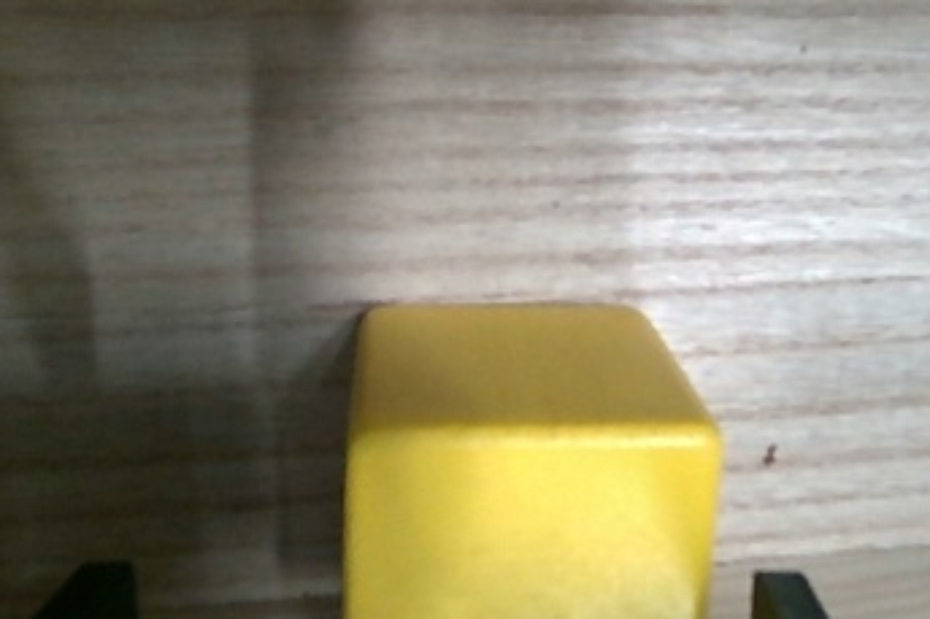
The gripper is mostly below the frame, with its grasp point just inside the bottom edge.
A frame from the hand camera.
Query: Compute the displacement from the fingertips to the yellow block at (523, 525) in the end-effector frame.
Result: I'd say 11 millimeters to the right, 24 millimeters up and 28 millimeters back.
